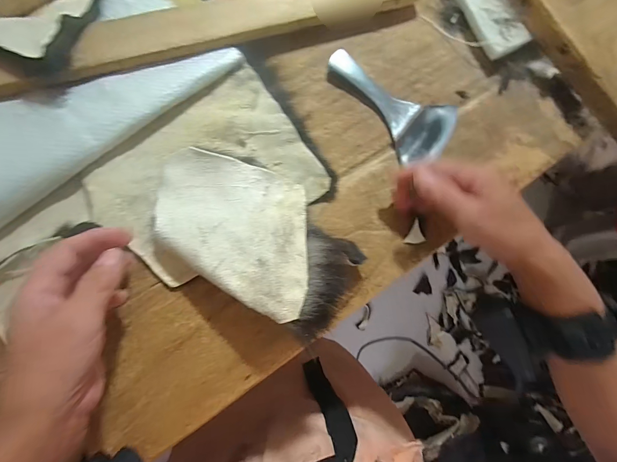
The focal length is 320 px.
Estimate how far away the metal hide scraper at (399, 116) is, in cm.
32.5
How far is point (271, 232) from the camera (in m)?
0.246
